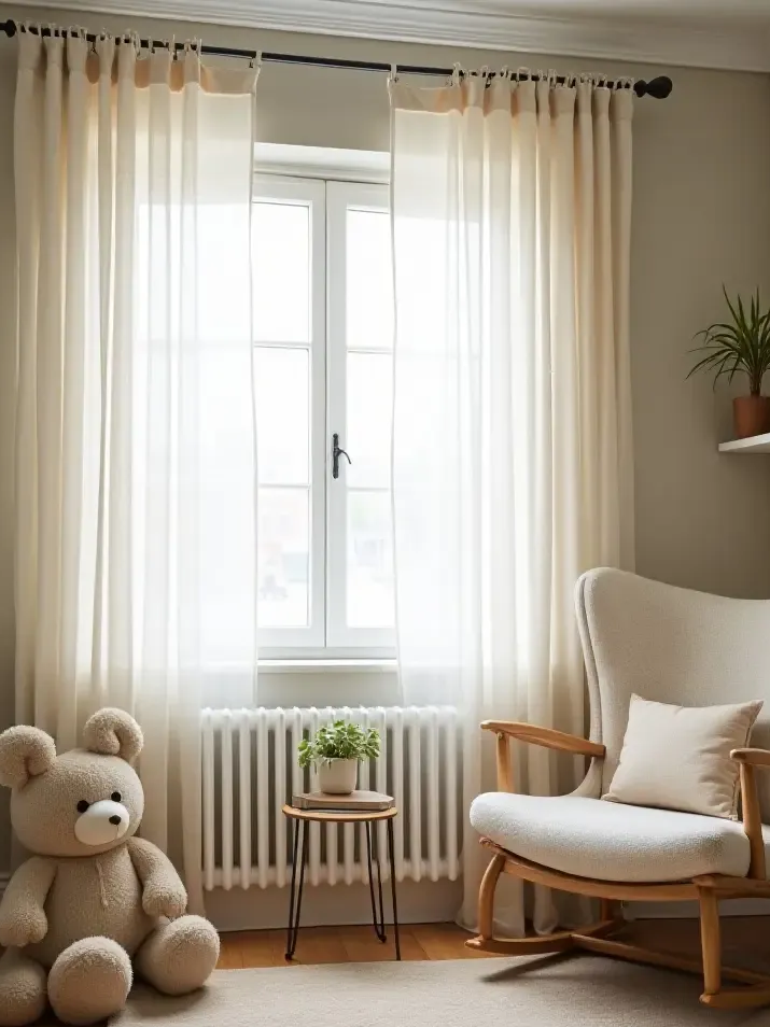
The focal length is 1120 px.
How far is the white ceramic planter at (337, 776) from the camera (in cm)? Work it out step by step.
Endpoints: (317, 776), (357, 776)
Real size ≈ 10.5 cm
Size in pixels = 357 - 317 = 40 px
Distance from the camera = focal length × real size / size in pixels = 1120 × 10.5 / 40 = 294.0 cm
